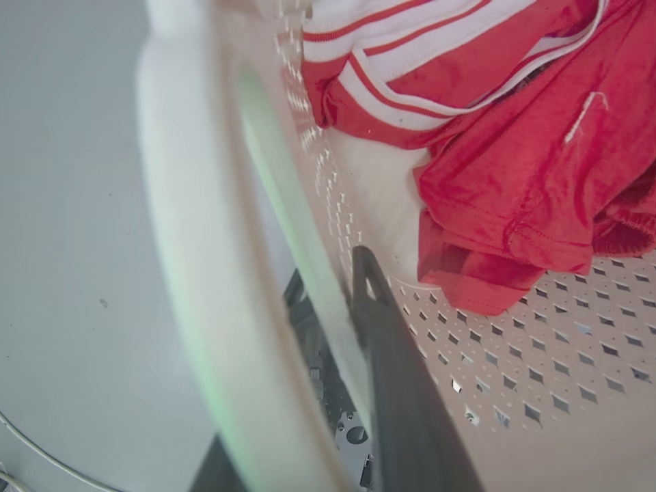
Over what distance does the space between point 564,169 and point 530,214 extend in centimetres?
3.1

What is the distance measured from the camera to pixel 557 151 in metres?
0.183

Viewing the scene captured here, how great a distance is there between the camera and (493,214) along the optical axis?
0.198 metres

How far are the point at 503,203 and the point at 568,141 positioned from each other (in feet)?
0.162

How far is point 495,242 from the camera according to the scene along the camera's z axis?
202 mm

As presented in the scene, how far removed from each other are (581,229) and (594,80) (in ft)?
0.275

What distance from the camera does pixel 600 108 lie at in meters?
0.172

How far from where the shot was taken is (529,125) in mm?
185

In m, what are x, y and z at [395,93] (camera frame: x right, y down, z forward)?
(0.039, -0.088, 0.188)

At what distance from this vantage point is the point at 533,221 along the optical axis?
0.192 metres

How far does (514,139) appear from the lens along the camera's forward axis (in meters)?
0.188

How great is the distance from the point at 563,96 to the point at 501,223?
0.260ft

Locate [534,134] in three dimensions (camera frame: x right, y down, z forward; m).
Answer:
(0.120, -0.065, 0.185)

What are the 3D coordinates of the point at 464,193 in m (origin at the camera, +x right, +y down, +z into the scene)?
(0.084, -0.032, 0.202)

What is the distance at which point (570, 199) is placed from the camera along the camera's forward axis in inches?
7.22

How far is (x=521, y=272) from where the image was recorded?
0.687 ft
